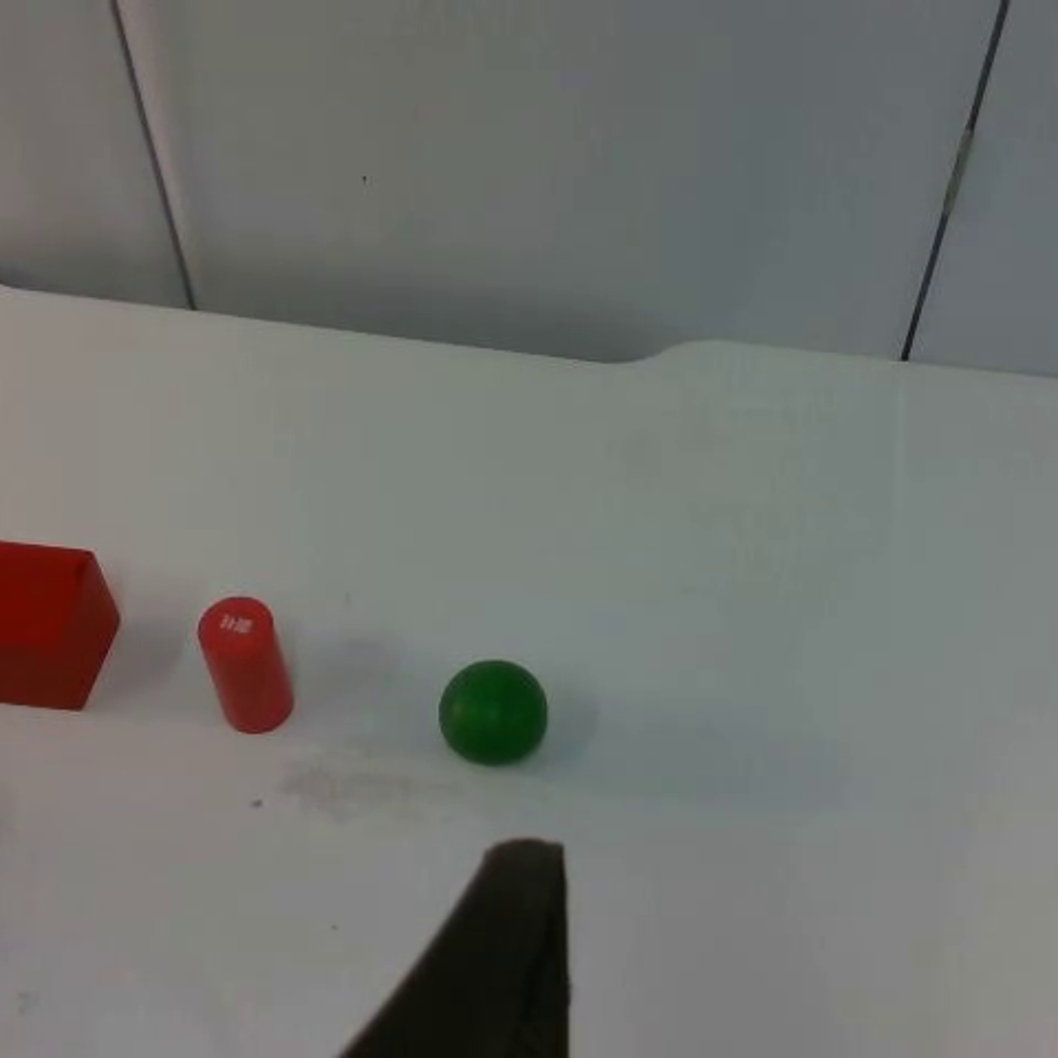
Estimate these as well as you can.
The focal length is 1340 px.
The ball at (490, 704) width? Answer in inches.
1.7 in.
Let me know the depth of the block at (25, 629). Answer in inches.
20.9 in.
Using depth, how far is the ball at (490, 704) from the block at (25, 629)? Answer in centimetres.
18.4 cm.
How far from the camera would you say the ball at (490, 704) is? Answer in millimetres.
532 mm.
